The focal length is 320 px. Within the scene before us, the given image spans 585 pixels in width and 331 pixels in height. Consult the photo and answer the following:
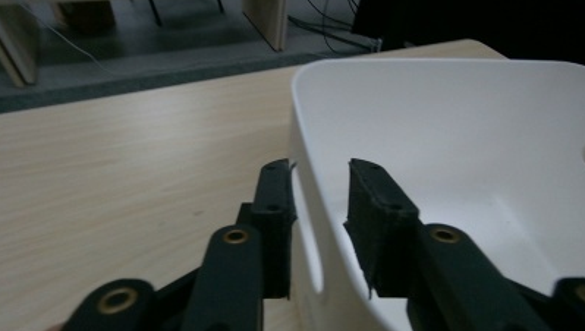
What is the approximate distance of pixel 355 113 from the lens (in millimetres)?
243

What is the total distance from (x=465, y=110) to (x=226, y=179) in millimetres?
232

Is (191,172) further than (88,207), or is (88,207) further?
(191,172)

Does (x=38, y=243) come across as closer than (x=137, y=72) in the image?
Yes

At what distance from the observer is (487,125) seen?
0.944 ft

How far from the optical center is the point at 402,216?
7.2cm

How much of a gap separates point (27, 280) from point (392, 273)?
0.930 feet

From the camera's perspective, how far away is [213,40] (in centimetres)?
184.8

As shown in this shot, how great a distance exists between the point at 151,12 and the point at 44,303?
2.20m

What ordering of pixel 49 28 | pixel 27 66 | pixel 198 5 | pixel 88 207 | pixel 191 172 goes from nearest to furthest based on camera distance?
pixel 88 207, pixel 191 172, pixel 27 66, pixel 49 28, pixel 198 5

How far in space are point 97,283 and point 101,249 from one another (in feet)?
0.10

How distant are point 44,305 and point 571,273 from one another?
41.4 cm

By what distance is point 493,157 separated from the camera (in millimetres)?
312

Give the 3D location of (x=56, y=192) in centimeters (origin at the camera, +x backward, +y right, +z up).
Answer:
(-29.5, -21.9, -2.5)

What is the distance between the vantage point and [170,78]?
1548mm

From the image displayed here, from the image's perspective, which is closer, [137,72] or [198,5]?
[137,72]

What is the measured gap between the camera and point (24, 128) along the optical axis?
0.34 metres

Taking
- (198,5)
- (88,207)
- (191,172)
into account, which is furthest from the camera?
(198,5)

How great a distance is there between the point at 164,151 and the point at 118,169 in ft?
0.16

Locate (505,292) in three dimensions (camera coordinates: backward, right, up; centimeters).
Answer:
(-5.3, 3.6, -2.1)

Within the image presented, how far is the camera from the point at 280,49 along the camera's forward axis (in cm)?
181.1

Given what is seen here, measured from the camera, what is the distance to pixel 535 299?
6.1 cm

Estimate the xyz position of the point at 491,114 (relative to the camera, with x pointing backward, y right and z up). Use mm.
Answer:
(-281, 178, 45)
